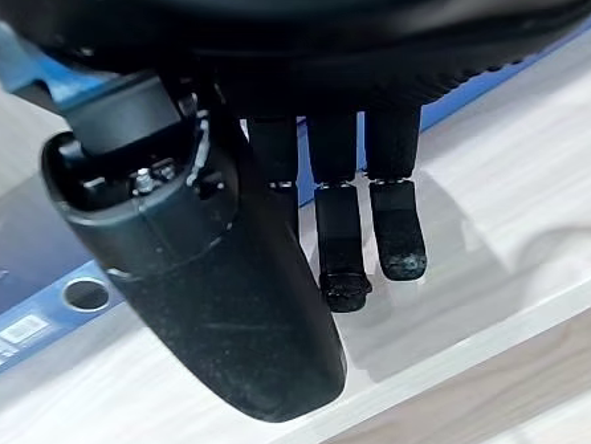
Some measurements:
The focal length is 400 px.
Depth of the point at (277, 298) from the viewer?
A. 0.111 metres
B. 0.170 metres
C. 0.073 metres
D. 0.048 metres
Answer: C
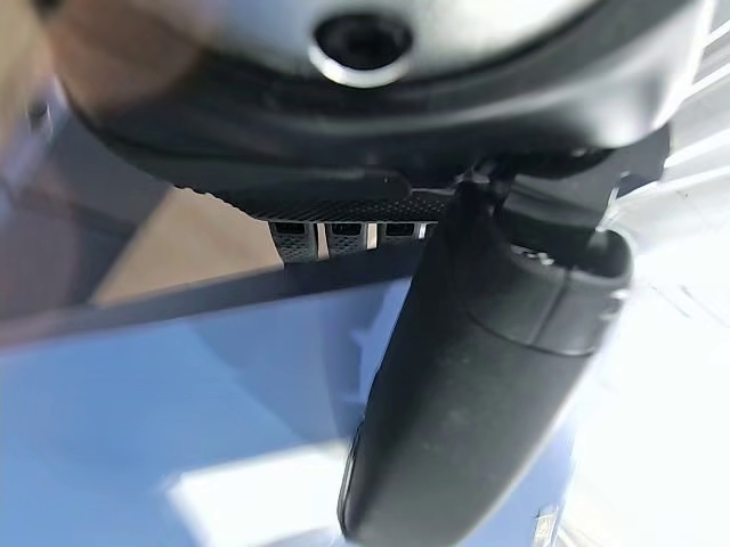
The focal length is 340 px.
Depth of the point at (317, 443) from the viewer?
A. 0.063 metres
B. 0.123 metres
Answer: B
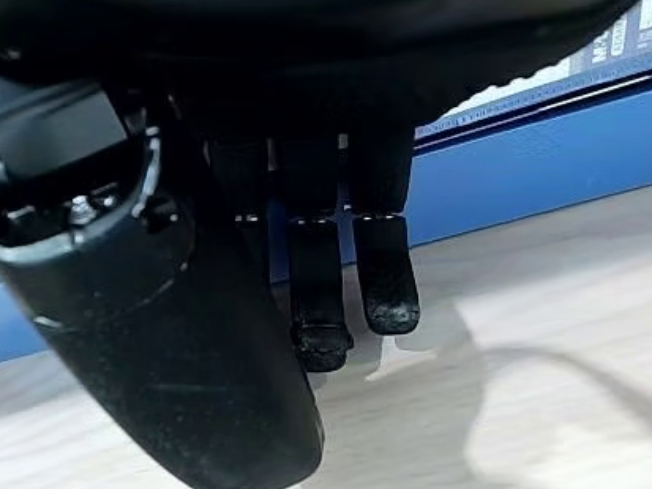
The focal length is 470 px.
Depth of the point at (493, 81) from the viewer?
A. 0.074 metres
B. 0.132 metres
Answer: A
